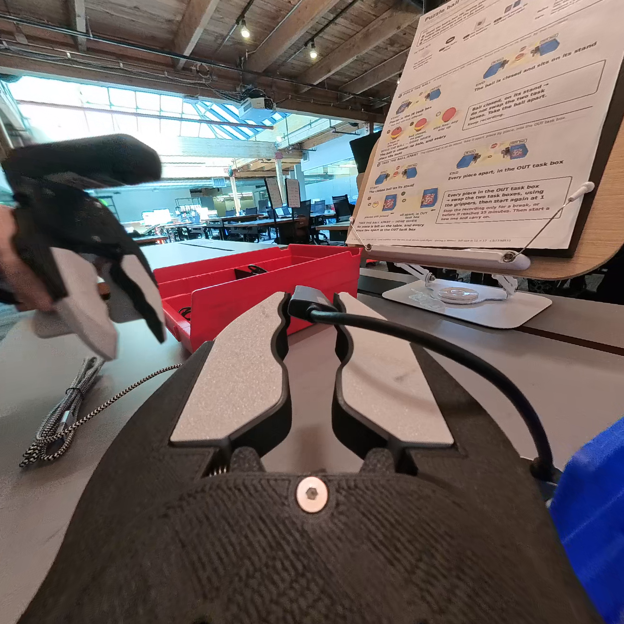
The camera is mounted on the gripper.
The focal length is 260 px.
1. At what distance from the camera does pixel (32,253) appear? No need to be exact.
18 cm
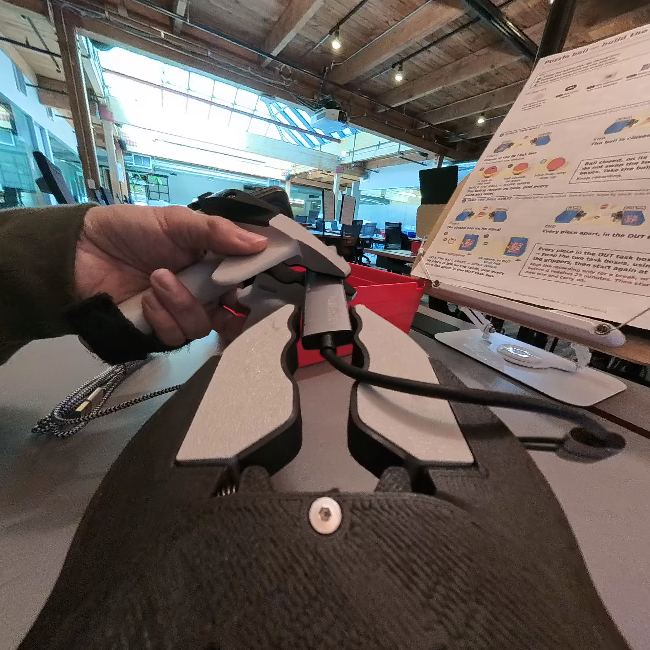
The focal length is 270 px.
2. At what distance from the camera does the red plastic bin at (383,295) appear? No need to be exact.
38 cm
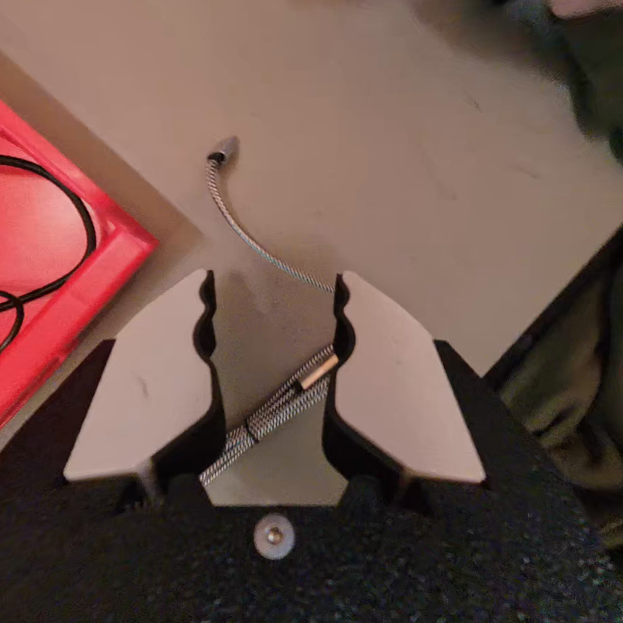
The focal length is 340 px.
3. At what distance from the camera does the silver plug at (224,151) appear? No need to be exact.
17 cm
